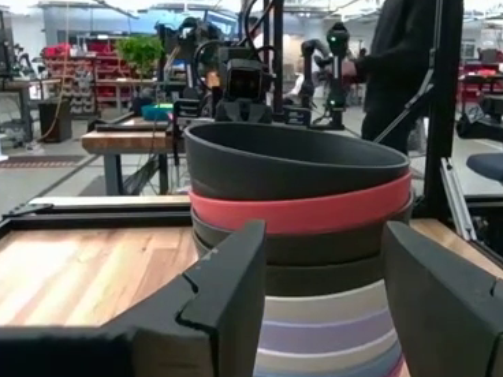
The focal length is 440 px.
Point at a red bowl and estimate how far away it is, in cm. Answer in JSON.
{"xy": [308, 216], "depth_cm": 23.1}
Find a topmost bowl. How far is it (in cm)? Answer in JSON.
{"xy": [256, 161], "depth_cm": 23.2}
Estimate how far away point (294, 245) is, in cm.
23.5
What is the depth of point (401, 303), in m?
0.091
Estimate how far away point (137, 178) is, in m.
2.189
